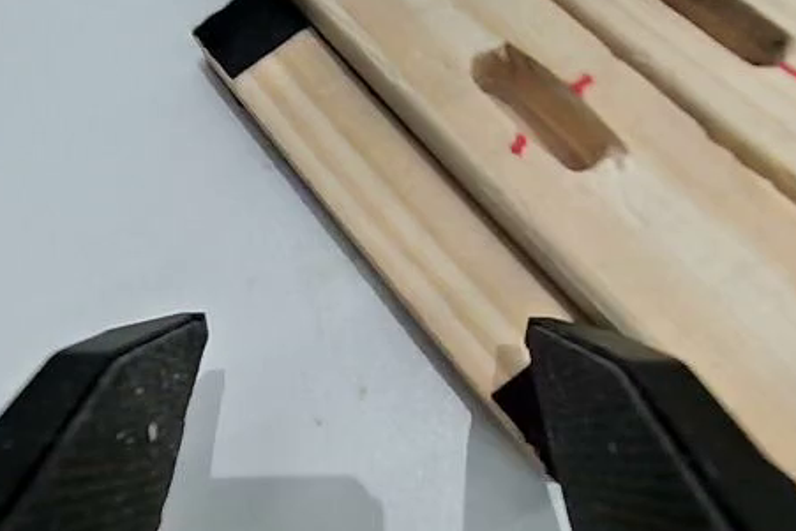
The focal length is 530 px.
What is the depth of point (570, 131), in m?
0.128
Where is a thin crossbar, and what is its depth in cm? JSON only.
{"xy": [390, 214], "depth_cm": 13.1}
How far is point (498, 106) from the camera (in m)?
0.129
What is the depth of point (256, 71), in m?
0.150
